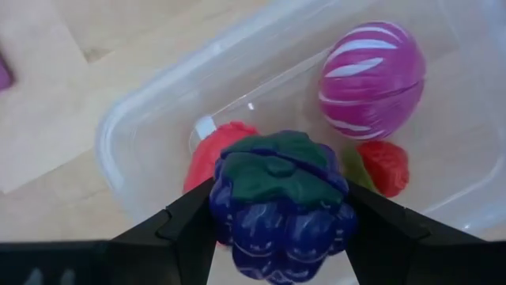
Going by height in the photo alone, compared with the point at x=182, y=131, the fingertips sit lower.
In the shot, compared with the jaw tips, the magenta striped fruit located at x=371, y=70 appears higher.
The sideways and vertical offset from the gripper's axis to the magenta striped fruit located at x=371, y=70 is 4.0 cm right and 4.8 cm up.
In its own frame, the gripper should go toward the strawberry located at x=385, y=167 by 5.6 cm right and 0.1 cm up.
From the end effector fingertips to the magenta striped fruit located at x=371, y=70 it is 6.5 cm.
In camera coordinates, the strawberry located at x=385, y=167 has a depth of 12.9 cm.
